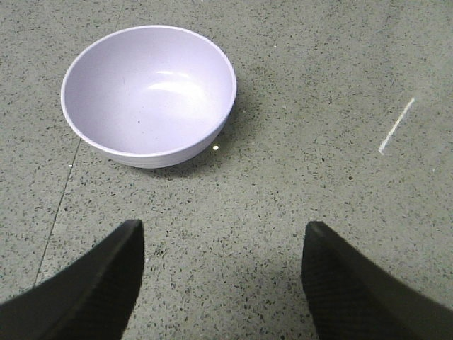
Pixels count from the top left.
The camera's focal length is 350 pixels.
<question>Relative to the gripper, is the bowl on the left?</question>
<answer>Yes.</answer>
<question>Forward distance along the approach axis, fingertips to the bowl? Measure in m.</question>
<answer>0.224 m.</answer>
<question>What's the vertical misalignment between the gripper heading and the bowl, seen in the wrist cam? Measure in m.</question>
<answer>Up: 0.010 m.</answer>
